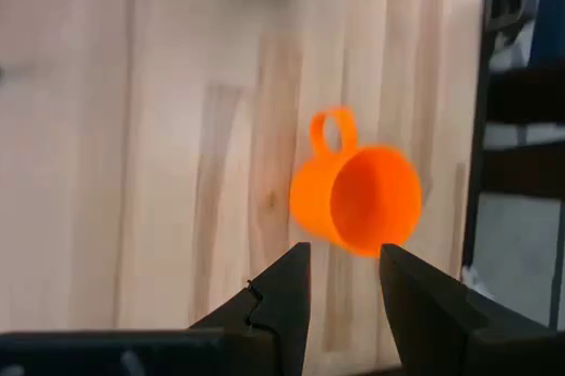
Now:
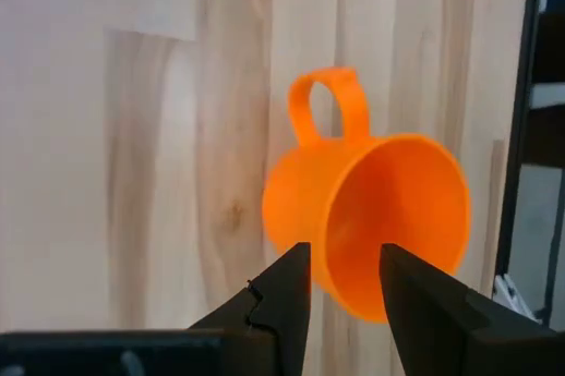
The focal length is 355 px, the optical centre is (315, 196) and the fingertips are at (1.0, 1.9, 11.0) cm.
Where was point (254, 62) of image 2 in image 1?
[288, 104]
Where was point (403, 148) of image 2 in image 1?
[373, 155]
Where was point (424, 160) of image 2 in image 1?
[388, 165]
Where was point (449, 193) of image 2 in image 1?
[406, 188]
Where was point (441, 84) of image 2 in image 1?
[415, 121]
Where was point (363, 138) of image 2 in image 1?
[353, 148]
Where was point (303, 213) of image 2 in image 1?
[314, 202]
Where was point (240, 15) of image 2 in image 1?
[281, 74]
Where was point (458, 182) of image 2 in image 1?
[413, 180]
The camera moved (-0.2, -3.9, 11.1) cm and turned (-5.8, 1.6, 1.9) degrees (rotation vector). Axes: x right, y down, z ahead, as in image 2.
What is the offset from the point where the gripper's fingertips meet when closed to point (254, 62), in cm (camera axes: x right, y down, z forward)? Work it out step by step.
Match in image 1: (288, 104)
Lens distortion: small
Corrected for the turn = (288, 104) rotated by (5.8, -1.6, -1.9) degrees = (273, 65)
Parallax in x = 273 - 254 = 19 px
Pixels from centre = 273 - 315 = -42 px
Depth = (focal length * move right - pixels from centre * move ahead) / parallax = (355 * (-0.2) - (-42) * 11.1) / 19 = (-71 - (-466.2)) / 19 = 395.2 / 19 = 20.8 cm
Right of the camera = (x - centre x) * depth / focal length = (254 - 315) * 20.8 / 355 = -3.6 cm
Down from the camera = (y - centre y) * depth / focal length = (62 - 196) * 20.8 / 355 = -7.9 cm
Offset = (right, down, depth) - fingertips = (-3.6, -7.9, 20.8) - (1.0, 1.9, 11.0) = (-4.6, -9.8, 9.8) cm
Between the fingers? no
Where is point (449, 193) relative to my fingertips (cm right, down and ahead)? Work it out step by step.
Match in image 1: (406, 188)
Lens distortion: small
Corrected for the turn = (406, 188) rotated by (5.8, -1.6, -1.9) degrees = (395, 149)
Parallax in x = 395 - 449 = -54 px
Pixels from centre = 395 - 315 = 80 px
Depth = (focal length * move right - pixels from centre * move ahead) / parallax = (355 * (-0.2) - 80 * 11.1) / (-54) = (-71 - 888) / (-54) = -959 / (-54) = 17.8 cm
Right of the camera = (x - centre x) * depth / focal length = (449 - 315) * 17.8 / 355 = 6.7 cm
Down from the camera = (y - centre y) * depth / focal length = (193 - 196) * 17.8 / 355 = -0.2 cm
Offset = (right, down, depth) - fingertips = (6.7, -0.2, 17.8) - (1.0, 1.9, 11.0) = (5.7, -2.1, 6.8) cm
Between the fingers? no
